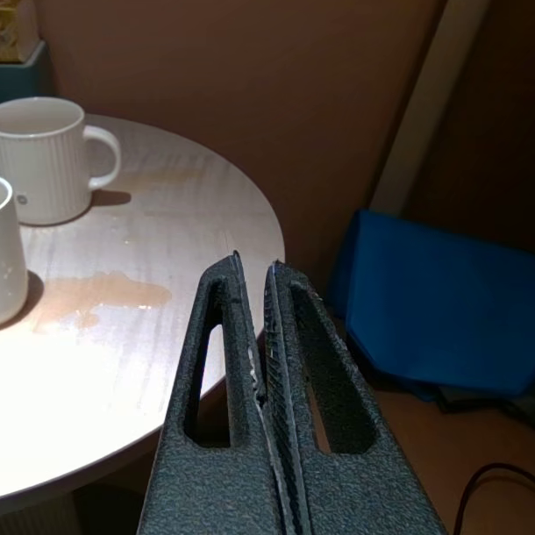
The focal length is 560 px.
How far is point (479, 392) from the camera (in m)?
0.78
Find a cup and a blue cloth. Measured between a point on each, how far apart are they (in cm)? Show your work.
Cup: pixel (44, 148), depth ≈ 50.9 cm
Blue cloth: pixel (434, 290), depth ≈ 82.6 cm
Gap in the image plane ≈ 49.3 cm
Depth gap = 82.6 - 50.9 = 31.7 cm
Straight-line distance = √(gap in the image plane² + depth gap²) = √(49.3² + 31.7²) = 58.6 cm
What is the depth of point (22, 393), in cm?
38.7
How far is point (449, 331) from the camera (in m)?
0.80
